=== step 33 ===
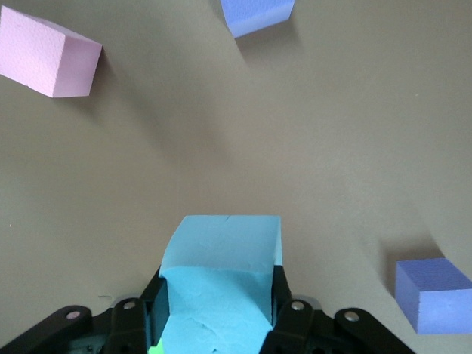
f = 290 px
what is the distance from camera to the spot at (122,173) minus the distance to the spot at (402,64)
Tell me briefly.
It's 63 mm deeper.

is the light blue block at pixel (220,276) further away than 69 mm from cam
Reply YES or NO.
YES

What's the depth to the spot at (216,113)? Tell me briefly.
About 334 mm from the camera.

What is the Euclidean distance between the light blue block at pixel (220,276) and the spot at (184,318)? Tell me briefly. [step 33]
Straight line: 31 mm.

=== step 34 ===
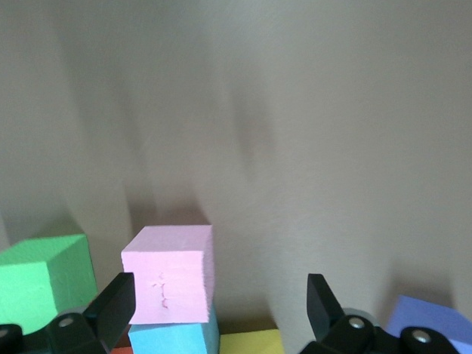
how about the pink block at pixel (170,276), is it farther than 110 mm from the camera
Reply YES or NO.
YES

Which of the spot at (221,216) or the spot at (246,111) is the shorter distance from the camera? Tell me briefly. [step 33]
The spot at (221,216) is closer to the camera.

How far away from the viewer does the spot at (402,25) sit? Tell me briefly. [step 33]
The camera is 293 mm from the spot at (402,25).

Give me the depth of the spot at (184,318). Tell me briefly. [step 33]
Roughly 142 mm from the viewpoint.

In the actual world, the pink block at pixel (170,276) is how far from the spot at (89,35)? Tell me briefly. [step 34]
Looks like 210 mm.

